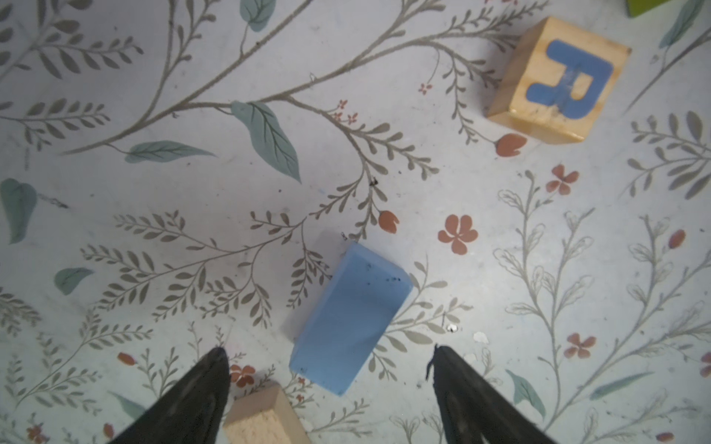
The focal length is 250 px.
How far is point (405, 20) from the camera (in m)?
0.096
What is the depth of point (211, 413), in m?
0.082
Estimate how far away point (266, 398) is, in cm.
12.6
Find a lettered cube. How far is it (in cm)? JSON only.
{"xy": [564, 68], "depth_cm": 8.5}
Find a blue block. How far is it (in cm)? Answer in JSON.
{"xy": [369, 289], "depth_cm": 10.3}
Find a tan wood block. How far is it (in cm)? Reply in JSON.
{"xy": [263, 420], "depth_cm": 12.0}
